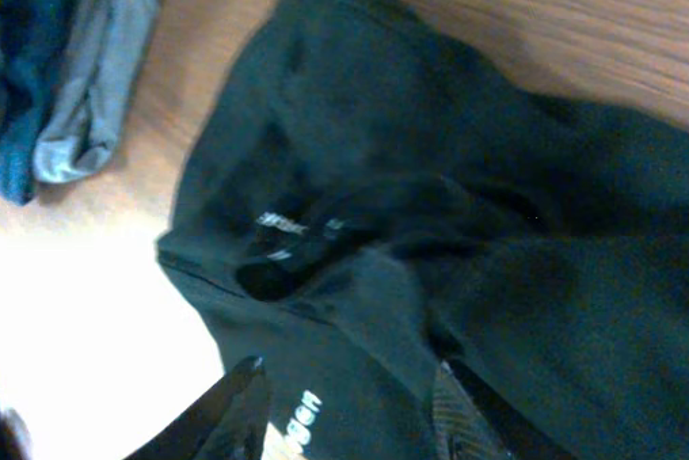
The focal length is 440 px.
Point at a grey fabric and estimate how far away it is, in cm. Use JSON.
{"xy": [117, 7], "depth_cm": 39.4}
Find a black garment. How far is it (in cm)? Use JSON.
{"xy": [430, 215], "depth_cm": 17.3}
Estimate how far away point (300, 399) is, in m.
0.23
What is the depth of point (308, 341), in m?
0.23
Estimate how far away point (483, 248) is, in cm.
14.9
